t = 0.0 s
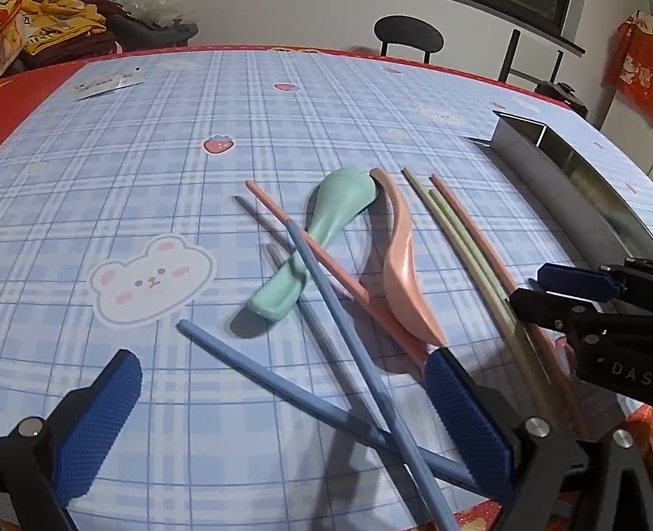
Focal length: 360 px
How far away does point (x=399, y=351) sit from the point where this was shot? approximately 16.3 centimetres
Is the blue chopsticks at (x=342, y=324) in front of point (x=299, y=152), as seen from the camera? yep
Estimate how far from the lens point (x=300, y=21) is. approximately 105.9 centimetres
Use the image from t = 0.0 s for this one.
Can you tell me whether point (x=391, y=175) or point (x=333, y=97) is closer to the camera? point (x=391, y=175)
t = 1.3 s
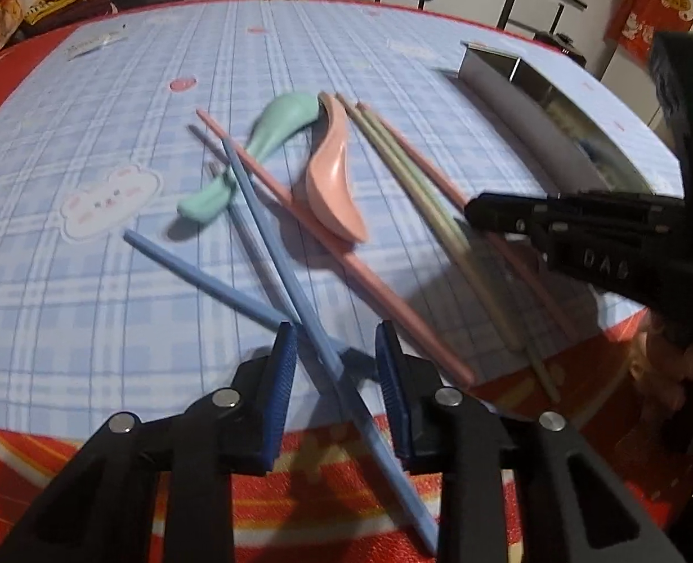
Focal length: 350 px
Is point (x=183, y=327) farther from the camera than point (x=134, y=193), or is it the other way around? point (x=134, y=193)
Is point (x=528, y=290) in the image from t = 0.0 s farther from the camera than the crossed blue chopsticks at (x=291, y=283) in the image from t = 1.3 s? yep
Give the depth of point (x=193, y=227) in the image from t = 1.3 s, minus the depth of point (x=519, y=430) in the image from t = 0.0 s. 9.2 centimetres
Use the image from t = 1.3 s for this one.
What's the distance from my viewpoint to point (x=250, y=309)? approximately 14.4 centimetres
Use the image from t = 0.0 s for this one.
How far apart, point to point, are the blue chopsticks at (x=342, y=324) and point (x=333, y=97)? approximately 30.0 centimetres
